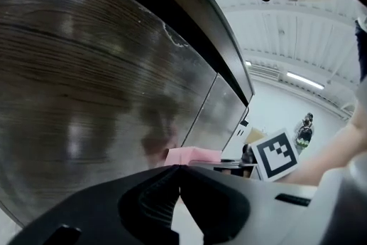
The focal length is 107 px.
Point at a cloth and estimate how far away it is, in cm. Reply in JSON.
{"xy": [192, 156], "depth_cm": 21.5}
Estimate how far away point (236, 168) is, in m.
0.149
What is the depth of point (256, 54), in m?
2.725
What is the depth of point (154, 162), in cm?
20.2
